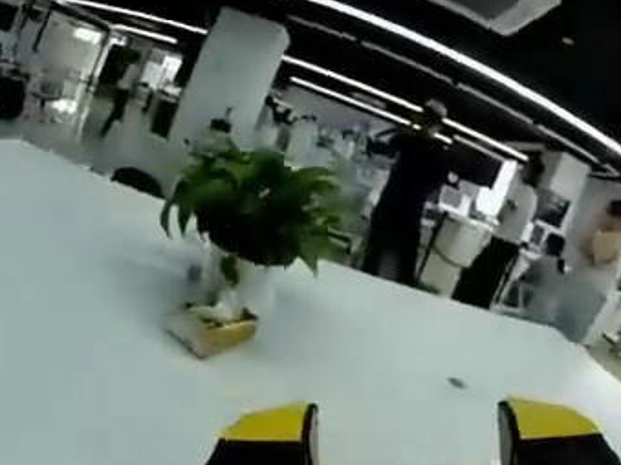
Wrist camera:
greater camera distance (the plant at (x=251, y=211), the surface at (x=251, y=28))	The surface at (x=251, y=28).
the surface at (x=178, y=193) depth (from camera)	67 centimeters.
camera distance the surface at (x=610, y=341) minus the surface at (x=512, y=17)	160 centimeters.
